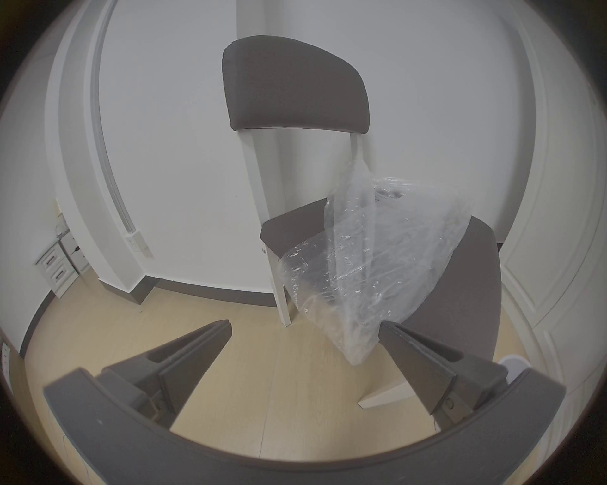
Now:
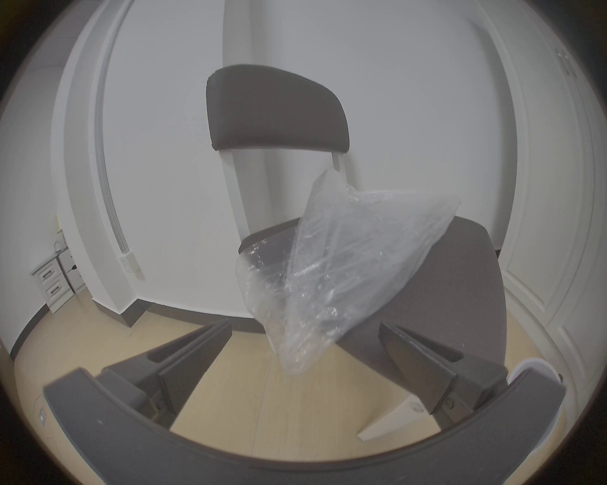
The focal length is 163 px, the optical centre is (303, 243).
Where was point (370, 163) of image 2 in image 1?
[387, 143]
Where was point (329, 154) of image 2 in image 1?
[347, 134]
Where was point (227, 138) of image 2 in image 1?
[246, 117]
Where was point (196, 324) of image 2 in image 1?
[207, 298]
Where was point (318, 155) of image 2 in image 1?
[336, 133]
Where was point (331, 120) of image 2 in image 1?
[353, 99]
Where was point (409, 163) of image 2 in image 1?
[425, 148]
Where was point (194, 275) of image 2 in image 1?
[206, 252]
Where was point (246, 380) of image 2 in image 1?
[258, 351]
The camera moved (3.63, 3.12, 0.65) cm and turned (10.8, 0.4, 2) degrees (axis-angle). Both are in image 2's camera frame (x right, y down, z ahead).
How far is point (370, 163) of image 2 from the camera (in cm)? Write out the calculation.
Match in image 1: (387, 143)
Lens distortion: too large to triangulate
Depth by eye ≈ 56.7 cm
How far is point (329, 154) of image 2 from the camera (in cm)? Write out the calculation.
Match in image 1: (347, 134)
Lens distortion: too large to triangulate
Depth by eye ≈ 56.8 cm
